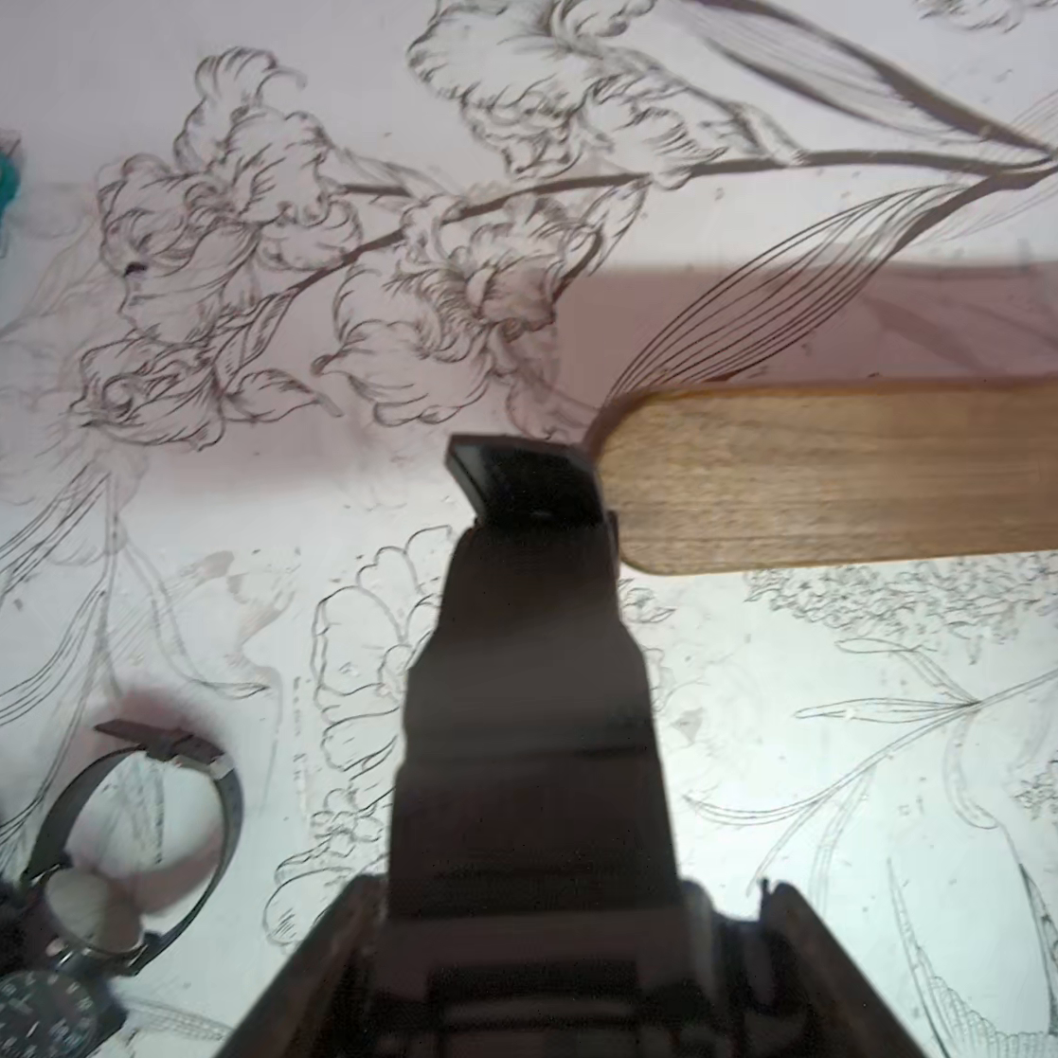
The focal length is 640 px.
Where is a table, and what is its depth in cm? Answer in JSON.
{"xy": [974, 786], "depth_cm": 27.6}
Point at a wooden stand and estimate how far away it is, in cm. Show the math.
Position in the image: (995, 473)
Edges: (991, 379), (1002, 551)
Size in the image = sqrt((1002 - 991)^2 + (551 - 379)^2) = 172 px
Real size ≈ 4.8 cm
Depth = focal length * real size / size in the image = 640 * 4.8 / 172 = 17.9 cm
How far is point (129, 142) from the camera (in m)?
0.231
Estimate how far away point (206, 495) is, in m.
0.236
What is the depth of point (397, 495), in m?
0.244
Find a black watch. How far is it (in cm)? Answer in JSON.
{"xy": [41, 1016], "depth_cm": 22.0}
